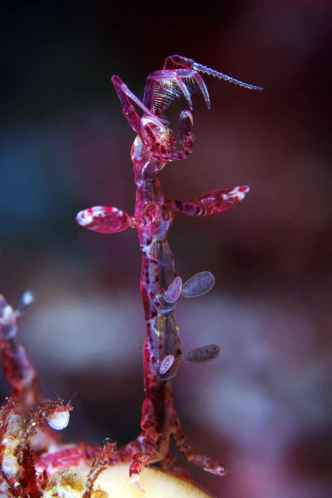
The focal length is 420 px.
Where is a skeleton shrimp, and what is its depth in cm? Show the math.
Position in the image: (163, 258)
Edges: (142, 488), (168, 58)
Apparent size = sqrt((168 - 142)**2 + (488 - 58)**2) = 431 px
Actual size ~ 1.9 cm
Distance from the camera = focal length * actual size / apparent size = 420 * 1.9 / 431 = 1.9 cm
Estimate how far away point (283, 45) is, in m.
0.019
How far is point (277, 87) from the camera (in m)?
0.019
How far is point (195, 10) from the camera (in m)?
0.019
